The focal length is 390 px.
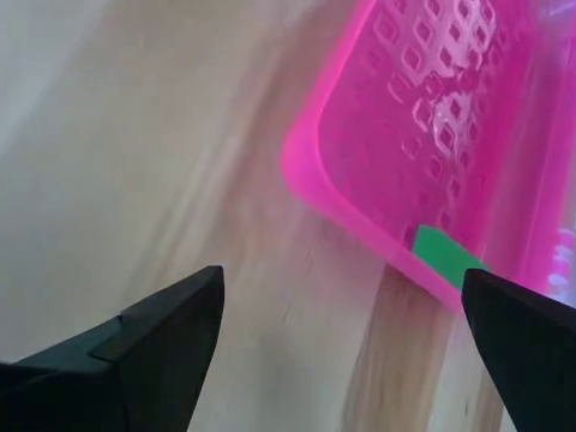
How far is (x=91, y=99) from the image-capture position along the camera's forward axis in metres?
0.124

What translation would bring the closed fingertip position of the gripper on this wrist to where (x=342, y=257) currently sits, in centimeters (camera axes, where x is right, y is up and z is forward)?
(0.3, 0.4, 4.3)

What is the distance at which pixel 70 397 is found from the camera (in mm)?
49

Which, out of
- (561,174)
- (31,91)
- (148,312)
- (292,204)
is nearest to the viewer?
(148,312)

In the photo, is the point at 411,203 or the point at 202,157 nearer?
the point at 202,157

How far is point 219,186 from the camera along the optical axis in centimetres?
13.6

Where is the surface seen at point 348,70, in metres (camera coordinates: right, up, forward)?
(0.026, 0.061, 0.162)

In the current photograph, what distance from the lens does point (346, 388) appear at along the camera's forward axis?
14.3 cm

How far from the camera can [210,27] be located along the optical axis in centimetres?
14.4

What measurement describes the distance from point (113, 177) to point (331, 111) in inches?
3.28

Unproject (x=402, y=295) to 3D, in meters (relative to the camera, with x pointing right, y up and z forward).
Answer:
(0.048, -0.034, 0.160)

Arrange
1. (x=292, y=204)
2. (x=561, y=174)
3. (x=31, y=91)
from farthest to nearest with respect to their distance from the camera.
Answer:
1. (x=561, y=174)
2. (x=292, y=204)
3. (x=31, y=91)

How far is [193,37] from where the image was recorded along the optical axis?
0.462 ft

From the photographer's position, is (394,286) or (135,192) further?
(394,286)

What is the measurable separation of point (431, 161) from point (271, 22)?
0.296ft

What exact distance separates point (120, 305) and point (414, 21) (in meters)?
0.176

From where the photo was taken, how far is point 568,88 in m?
0.202

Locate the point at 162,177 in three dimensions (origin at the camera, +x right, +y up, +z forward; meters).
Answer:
(-0.040, 0.013, 0.129)

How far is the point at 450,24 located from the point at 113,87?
0.163 metres

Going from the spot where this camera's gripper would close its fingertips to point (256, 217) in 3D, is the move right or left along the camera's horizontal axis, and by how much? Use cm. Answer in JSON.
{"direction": "left", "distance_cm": 3.0}

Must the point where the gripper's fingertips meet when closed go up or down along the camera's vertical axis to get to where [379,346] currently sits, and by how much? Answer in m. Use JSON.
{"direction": "down", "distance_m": 0.032}

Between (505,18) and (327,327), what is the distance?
0.200m

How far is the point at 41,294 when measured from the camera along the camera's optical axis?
0.366ft

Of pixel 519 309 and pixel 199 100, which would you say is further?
pixel 199 100

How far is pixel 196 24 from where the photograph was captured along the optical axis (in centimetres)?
14.2

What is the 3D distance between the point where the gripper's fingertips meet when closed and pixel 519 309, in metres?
0.042
